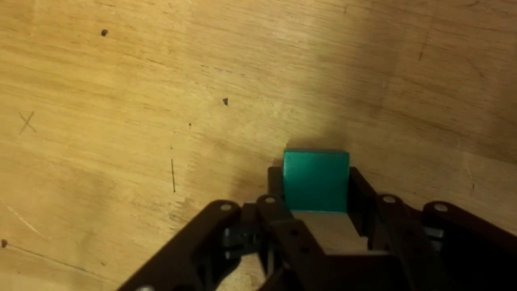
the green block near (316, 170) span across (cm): 3.3
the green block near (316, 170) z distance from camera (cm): 15.3
